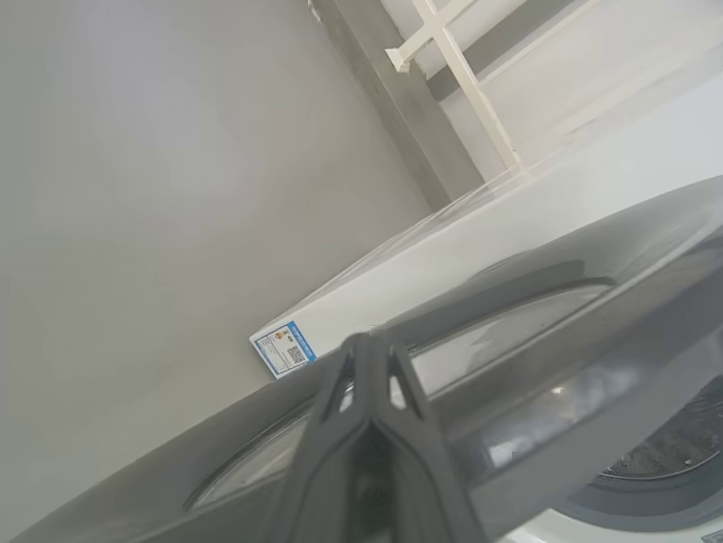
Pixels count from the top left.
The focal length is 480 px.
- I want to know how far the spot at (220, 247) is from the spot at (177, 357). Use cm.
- 19.1 cm.
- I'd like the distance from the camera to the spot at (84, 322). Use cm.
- 60.7 cm.
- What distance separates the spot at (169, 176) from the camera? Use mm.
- 758 mm.
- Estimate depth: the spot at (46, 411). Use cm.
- 54.5 cm.
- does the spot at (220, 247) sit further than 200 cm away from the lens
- No.
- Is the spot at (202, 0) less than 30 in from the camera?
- No.
